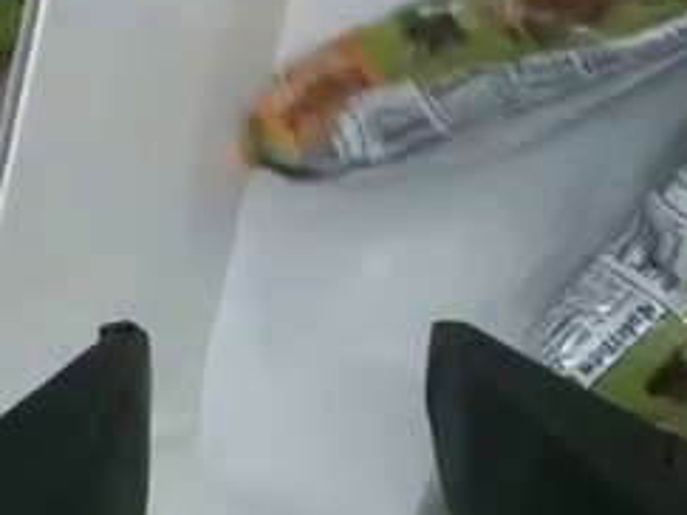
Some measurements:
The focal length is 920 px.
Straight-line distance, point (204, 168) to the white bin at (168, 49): 3.2 centimetres.
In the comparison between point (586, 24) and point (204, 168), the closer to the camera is point (586, 24).
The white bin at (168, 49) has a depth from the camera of 19.5 centimetres.
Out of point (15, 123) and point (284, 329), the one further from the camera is point (284, 329).
